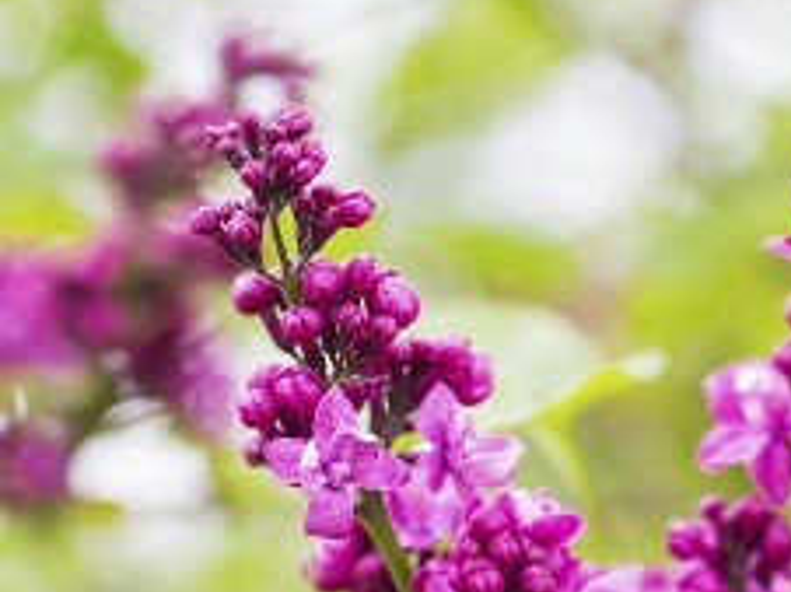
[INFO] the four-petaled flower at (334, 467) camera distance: 332 millimetres
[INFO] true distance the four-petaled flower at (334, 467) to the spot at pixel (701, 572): 65 millimetres
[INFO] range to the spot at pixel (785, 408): 380 millimetres
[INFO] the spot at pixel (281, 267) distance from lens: 340 millimetres
